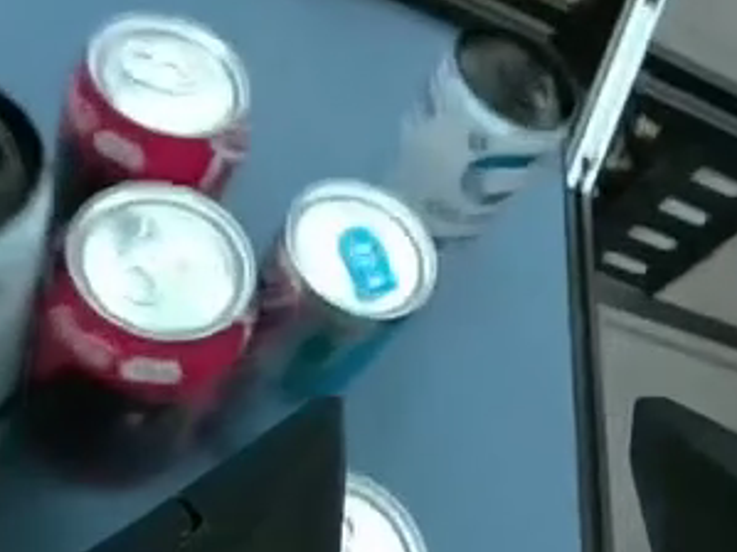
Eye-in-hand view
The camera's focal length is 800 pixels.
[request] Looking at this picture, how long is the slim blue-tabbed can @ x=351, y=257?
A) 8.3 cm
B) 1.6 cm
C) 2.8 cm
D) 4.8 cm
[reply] A) 8.3 cm
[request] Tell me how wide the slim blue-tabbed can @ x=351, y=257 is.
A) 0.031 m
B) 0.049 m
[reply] B) 0.049 m
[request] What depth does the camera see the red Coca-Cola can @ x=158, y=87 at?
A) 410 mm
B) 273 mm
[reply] B) 273 mm
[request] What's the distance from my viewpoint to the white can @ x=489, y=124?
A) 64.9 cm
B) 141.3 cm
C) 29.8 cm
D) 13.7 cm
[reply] C) 29.8 cm
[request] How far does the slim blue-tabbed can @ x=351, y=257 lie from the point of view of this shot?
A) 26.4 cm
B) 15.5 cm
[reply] A) 26.4 cm
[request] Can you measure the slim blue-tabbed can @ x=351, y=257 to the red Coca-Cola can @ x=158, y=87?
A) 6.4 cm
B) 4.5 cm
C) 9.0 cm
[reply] C) 9.0 cm
